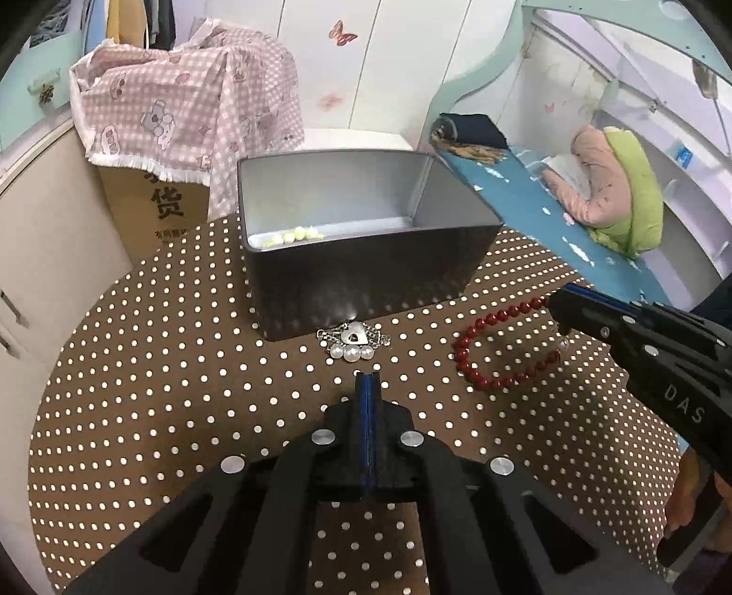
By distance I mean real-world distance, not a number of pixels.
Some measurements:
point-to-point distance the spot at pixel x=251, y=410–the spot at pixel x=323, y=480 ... 7.9 centimeters
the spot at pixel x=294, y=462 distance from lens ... 6.7 centimeters
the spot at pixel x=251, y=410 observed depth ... 13.0 centimeters
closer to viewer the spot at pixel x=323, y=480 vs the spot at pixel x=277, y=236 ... the spot at pixel x=323, y=480
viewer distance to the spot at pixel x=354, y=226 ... 23.1 centimeters
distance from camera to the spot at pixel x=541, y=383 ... 16.8 centimeters
